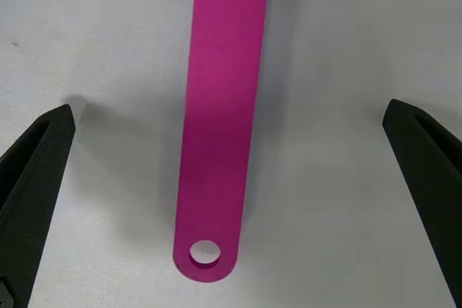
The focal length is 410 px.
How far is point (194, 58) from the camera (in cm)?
11.3
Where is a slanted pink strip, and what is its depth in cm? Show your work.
Pixel: (227, 91)
Edges: (186, 86), (256, 94)
Apparent span = sqrt((256 - 186)^2 + (94 - 86)^2) = 70 px
Physical span: about 2.0 cm
Depth = focal length * physical span / apparent span = 410 * 2.0 / 70 = 11.7 cm
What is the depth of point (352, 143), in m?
0.134
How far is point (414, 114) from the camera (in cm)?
11.3
